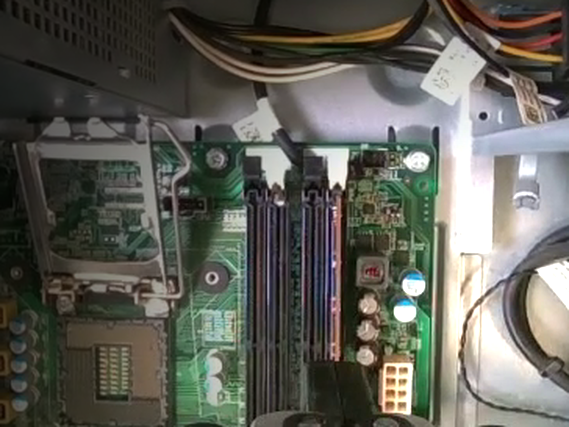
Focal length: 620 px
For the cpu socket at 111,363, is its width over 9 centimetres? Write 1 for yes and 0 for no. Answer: 0
